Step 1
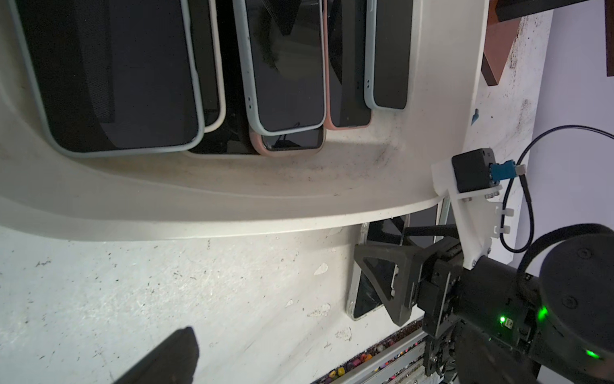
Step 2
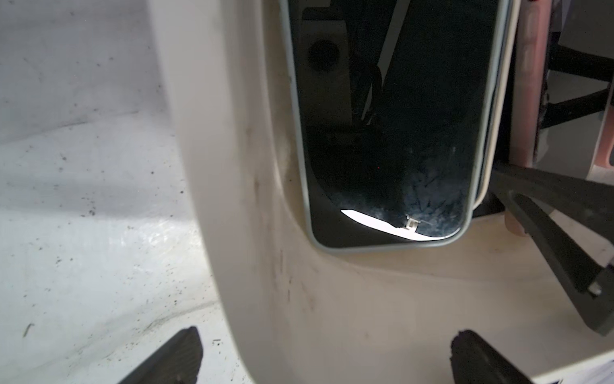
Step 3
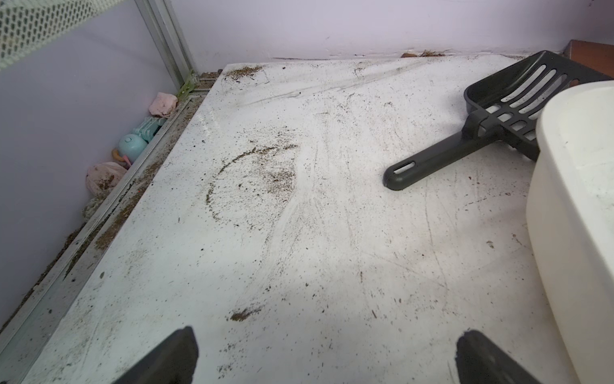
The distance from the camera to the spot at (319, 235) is 216 millimetres.
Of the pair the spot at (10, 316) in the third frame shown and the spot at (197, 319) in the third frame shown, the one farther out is the spot at (10, 316) in the third frame shown.
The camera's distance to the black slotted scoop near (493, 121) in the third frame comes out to 231 millimetres.
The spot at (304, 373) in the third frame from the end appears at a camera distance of 298 millimetres.
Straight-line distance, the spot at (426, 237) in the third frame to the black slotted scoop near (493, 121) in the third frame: 124 millimetres.
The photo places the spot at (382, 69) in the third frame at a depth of 369 millimetres.
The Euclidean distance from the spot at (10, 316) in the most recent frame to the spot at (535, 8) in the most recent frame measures 634 millimetres.
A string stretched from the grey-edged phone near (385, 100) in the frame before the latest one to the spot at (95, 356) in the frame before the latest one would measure 179 millimetres.
